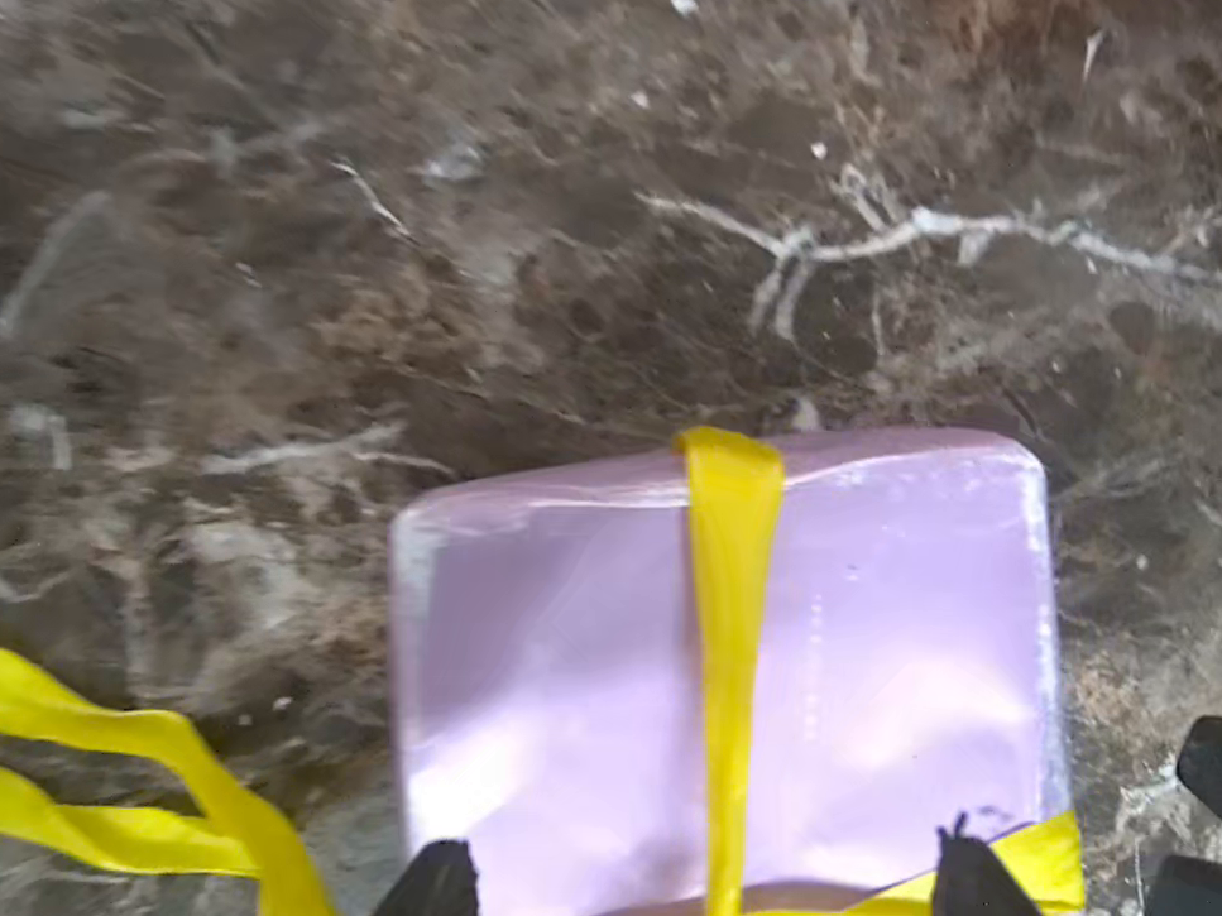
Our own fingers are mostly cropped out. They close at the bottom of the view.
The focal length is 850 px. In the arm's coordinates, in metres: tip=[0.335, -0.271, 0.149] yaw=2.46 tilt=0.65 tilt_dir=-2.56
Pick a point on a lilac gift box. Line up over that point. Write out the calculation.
Lilac gift box: pixel (546, 655)
Where the gripper would land: (628, 761)
Error right in the picture ≈ -0.015 m
Error up in the picture ≈ 0.017 m
Picture right, in the arm's axes = (cos(yaw), sin(yaw)) = (cos(2.46), sin(2.46)) = (-0.777, 0.630)
Picture up, in the arm's axes = (-sin(yaw), cos(yaw)) = (-0.630, -0.777)
Move = error right × picture right + error up × picture up = -0.015 × (-0.777, 0.630) + 0.017 × (-0.630, -0.777) = (0.001, -0.023) m
New position = tip + move = (0.335, -0.271) + (0.001, -0.023) = (0.336, -0.294) m
Length of the move = √(0.001² + (-0.023)²) = 0.023 m
Lined up already (within 0.02 m)? 0.023 ≥ 0.02, so no
